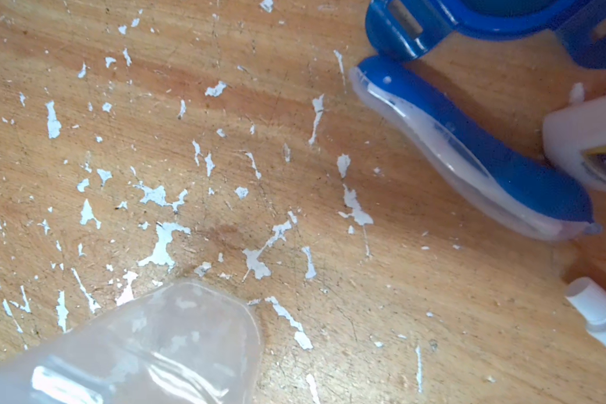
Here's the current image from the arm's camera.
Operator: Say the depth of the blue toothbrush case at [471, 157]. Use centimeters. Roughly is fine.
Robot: 15 centimeters.
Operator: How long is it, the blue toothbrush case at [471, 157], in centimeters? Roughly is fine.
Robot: Around 11 centimeters long.
